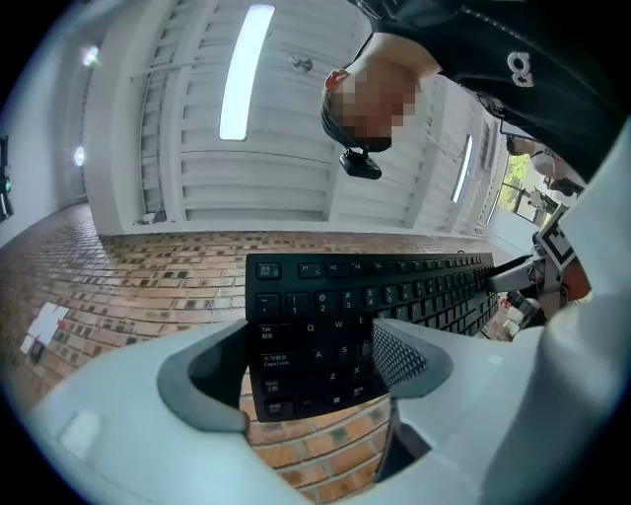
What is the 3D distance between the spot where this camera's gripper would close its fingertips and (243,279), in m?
0.61

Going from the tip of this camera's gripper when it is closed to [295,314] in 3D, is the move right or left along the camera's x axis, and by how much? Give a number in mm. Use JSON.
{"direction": "left", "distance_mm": 20}

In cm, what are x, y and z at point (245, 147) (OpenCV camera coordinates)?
(-61.1, -91.3, 109.4)

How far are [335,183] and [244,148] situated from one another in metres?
0.92

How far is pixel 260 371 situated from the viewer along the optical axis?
76mm

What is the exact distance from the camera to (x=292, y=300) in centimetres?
9.1

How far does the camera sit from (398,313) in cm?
10.2

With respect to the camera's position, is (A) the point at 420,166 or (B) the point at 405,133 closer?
(B) the point at 405,133

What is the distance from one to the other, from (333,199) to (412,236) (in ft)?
3.76

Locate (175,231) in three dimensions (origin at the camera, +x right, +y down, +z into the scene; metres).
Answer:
(-1.017, -0.143, 0.862)

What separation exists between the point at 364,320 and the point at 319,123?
1681 mm

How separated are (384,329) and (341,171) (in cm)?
152.9

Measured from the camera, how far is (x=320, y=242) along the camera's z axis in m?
1.09

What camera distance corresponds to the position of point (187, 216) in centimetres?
120.1

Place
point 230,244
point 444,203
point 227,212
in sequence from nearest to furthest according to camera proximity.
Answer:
point 230,244
point 227,212
point 444,203

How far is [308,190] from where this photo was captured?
151.0 centimetres

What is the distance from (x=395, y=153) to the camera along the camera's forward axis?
1.59 meters

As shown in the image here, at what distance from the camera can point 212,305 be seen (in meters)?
0.47

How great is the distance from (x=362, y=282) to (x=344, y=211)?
1.78 m

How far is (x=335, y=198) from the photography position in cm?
147.4

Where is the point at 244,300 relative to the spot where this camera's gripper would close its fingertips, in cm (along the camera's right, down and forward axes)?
(-27.7, 13.8, 41.6)

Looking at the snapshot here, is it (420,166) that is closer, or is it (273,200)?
(273,200)

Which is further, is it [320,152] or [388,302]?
[320,152]

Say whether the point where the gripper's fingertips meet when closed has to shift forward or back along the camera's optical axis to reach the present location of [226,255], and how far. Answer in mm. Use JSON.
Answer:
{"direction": "forward", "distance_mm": 636}

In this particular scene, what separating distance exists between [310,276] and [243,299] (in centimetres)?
54.1

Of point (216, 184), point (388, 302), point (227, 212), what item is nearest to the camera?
point (388, 302)

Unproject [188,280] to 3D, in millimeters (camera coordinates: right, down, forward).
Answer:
(-552, 132, 538)
